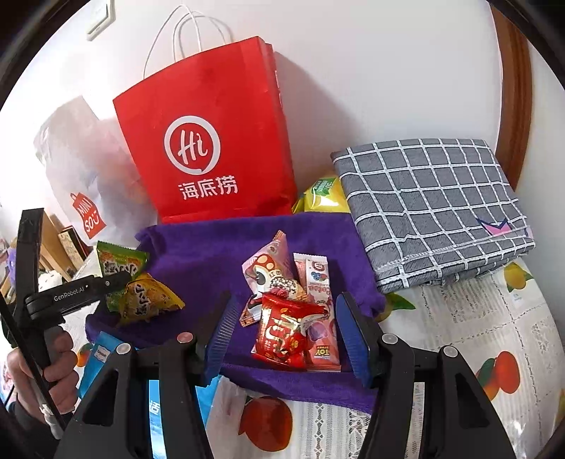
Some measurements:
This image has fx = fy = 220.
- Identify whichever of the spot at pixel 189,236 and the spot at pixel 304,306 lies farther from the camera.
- The more distant is the spot at pixel 189,236.
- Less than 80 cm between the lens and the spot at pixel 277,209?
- Yep.
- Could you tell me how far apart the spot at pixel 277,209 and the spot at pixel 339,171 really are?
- Close to 10.7 cm.
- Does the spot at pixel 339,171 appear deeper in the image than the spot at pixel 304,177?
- Nope.
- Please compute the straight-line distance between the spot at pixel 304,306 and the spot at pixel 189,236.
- They're about 24.1 cm apart.
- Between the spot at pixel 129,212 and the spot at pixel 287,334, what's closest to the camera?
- That's the spot at pixel 287,334.
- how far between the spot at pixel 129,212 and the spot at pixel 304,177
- Roughly 32.2 cm.
